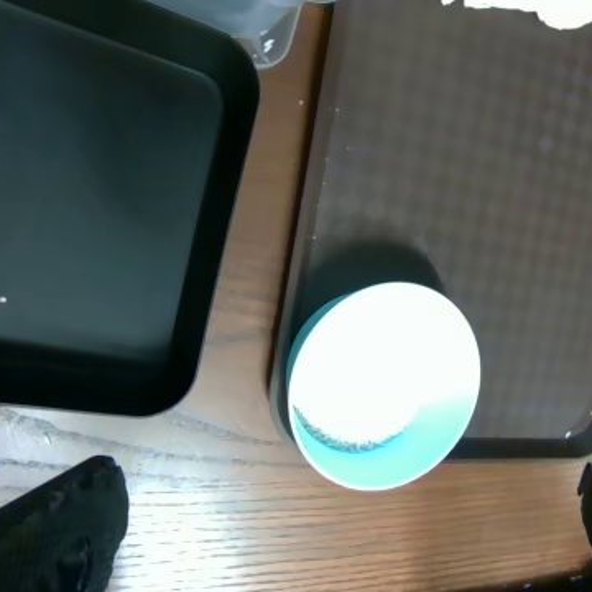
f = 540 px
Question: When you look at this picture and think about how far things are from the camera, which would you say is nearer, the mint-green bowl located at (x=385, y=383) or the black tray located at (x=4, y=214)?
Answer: The black tray.

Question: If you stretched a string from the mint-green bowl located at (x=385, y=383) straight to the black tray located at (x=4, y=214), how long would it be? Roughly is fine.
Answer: 23 centimeters.

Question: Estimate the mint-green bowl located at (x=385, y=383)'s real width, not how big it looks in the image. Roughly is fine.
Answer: 12 centimeters.

